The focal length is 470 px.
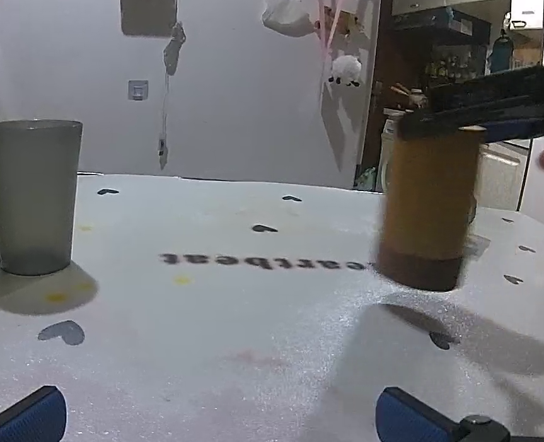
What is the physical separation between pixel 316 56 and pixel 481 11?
1.95 m

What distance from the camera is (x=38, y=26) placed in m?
1.09

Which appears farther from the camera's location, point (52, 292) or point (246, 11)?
point (246, 11)

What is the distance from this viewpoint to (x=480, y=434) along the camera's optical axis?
0.09 metres

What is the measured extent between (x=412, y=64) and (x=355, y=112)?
8.062 ft

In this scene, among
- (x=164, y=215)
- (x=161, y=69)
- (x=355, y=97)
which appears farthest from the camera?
(x=355, y=97)

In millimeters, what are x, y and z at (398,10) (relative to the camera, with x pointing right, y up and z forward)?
(983, 1620, 3265)

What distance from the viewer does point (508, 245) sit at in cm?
60.0

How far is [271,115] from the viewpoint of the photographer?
1.31 meters

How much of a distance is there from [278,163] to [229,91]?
25.0 cm

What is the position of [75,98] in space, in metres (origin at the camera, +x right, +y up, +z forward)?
(-0.520, 0.345, 1.174)

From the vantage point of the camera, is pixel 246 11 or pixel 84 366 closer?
pixel 84 366

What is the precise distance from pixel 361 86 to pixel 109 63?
2.337 ft

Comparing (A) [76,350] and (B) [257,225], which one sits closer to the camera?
(A) [76,350]

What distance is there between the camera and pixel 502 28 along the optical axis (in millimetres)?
2659

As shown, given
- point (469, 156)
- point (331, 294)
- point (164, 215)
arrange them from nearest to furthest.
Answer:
point (469, 156), point (331, 294), point (164, 215)

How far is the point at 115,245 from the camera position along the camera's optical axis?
1.308 feet

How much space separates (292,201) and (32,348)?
0.46m

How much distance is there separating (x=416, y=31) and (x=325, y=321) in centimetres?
337.5

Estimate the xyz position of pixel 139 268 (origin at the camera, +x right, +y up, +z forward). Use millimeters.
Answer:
(-103, -36, 356)

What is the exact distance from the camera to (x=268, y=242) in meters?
0.46

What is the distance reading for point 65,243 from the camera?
334 millimetres

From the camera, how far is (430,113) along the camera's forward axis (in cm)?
24.4
